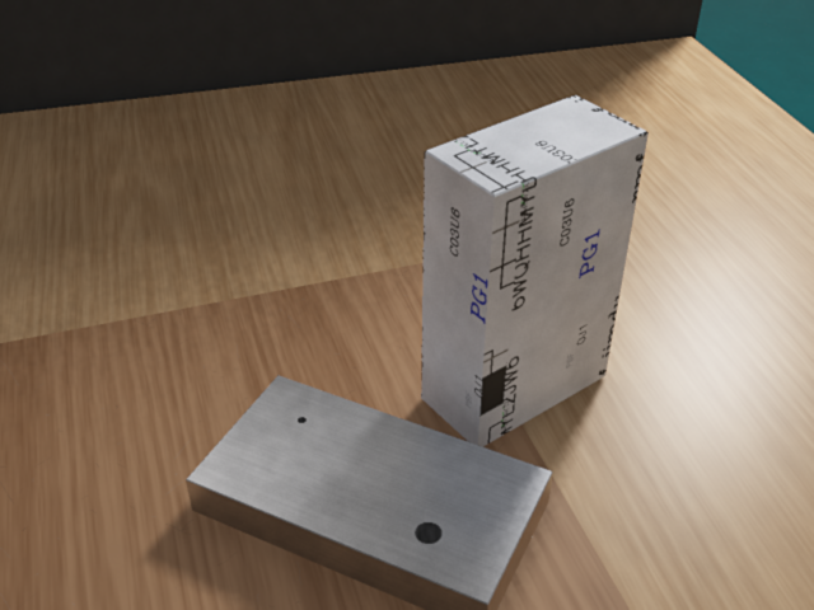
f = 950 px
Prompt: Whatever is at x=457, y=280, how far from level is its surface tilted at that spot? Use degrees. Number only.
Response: 90

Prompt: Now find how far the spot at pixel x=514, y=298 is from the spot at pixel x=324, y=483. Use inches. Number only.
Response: 5.0

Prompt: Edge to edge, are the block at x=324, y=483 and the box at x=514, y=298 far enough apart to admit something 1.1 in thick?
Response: No.

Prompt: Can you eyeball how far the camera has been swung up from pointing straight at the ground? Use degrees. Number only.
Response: 52

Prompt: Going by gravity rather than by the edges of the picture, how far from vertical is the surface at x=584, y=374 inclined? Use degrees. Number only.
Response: 0

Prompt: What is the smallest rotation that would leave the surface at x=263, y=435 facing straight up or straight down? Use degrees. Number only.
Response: 0

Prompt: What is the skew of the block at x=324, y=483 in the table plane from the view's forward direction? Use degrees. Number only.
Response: 64

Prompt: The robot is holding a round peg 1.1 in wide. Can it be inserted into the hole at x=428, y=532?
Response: No.

